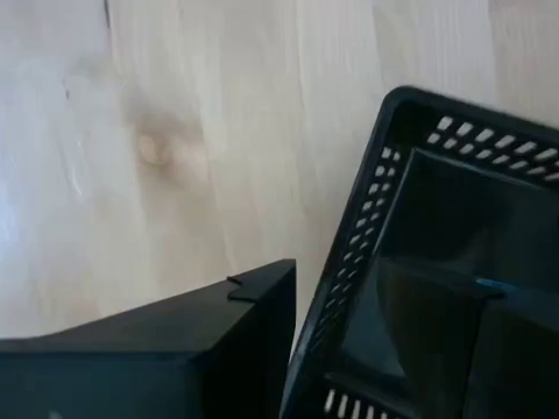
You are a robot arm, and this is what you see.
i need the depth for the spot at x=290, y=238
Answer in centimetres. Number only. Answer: 20.3
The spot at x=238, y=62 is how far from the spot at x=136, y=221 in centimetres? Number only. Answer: 10.9
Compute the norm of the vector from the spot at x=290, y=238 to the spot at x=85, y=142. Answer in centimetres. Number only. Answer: 13.5
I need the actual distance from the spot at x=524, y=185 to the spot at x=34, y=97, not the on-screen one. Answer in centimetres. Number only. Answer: 27.5
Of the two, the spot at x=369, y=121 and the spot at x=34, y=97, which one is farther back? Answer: spot at x=34, y=97
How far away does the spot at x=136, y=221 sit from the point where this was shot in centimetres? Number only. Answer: 22.7
